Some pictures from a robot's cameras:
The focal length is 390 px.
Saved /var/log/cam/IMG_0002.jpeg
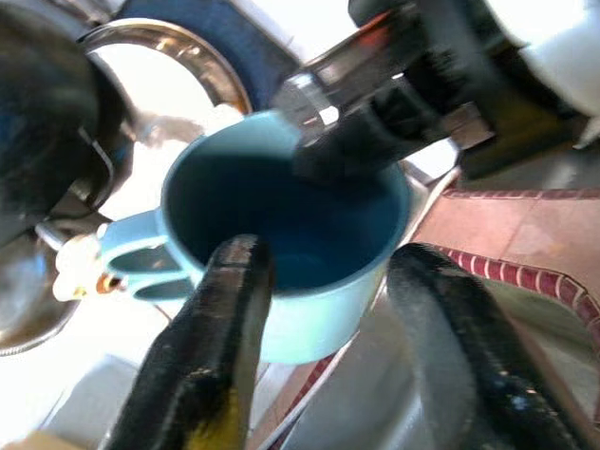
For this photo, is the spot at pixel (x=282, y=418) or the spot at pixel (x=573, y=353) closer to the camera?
spot at pixel (x=573, y=353)
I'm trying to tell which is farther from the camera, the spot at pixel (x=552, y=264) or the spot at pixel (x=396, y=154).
spot at pixel (x=552, y=264)
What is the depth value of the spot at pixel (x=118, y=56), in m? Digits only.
0.470
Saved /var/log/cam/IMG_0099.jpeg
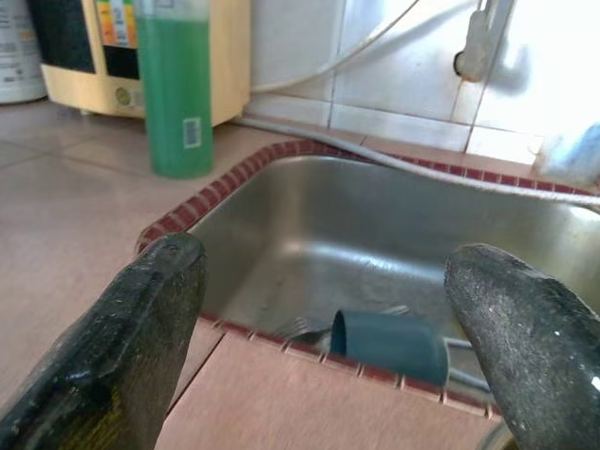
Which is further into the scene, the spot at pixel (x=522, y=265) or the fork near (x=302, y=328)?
fork near (x=302, y=328)
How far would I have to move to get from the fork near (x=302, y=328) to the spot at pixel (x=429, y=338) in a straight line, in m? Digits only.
0.143
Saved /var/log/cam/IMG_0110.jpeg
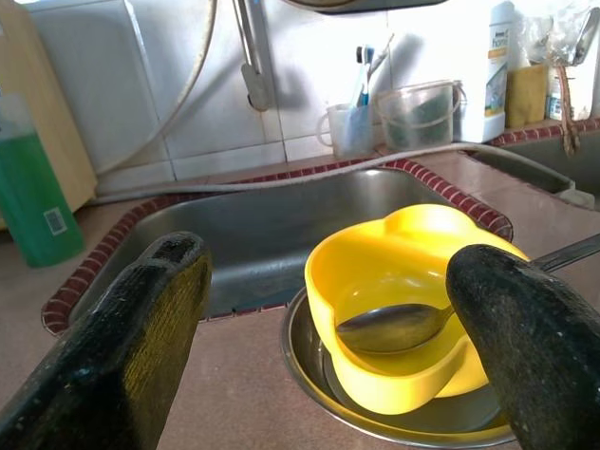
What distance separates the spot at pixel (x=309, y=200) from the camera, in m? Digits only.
0.596
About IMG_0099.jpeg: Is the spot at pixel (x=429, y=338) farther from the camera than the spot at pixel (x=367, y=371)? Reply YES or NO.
YES
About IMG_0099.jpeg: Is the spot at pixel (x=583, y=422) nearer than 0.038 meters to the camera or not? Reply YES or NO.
NO
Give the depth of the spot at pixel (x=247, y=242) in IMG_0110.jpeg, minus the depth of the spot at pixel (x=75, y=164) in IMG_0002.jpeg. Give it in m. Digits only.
0.191
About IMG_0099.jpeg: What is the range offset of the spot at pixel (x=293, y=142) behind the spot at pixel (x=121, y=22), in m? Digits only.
0.090
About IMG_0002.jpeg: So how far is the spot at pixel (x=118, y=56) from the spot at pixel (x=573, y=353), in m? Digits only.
0.609
